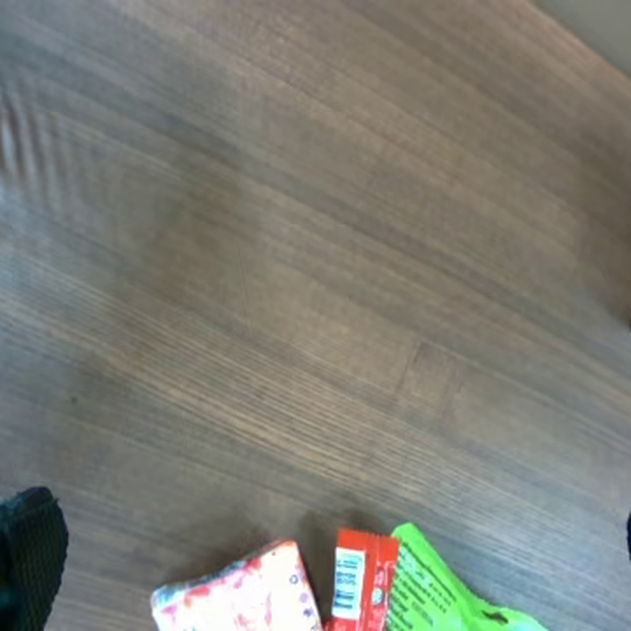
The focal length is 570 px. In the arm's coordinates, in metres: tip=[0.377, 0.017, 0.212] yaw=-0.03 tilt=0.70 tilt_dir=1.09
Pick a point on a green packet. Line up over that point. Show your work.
Green packet: at (432, 603)
Spot straight below the gripper: (203, 444)
Error right in the picture ≈ 0.126 m
Error up in the picture ≈ -0.086 m
Picture right, in the arm's axes = (cos(yaw), sin(yaw)) = (cos(-0.03), sin(-0.03)) = (1.000, -0.030)
Picture up, in the arm's axes = (-sin(yaw), cos(yaw)) = (0.030, 1.000)
Move = error right · picture right + error up · picture up = 0.126 · (1.000, -0.030) + (-0.086) · (0.030, 1.000) = (0.123, -0.090) m
New position = tip + move = (0.377, 0.017) + (0.123, -0.090) = (0.500, -0.073) m
Length of the move = √(0.123² + (-0.090)²) = 0.152 m
Lined up before moving (within 0.02 m)? 0.152 ≥ 0.02, so no
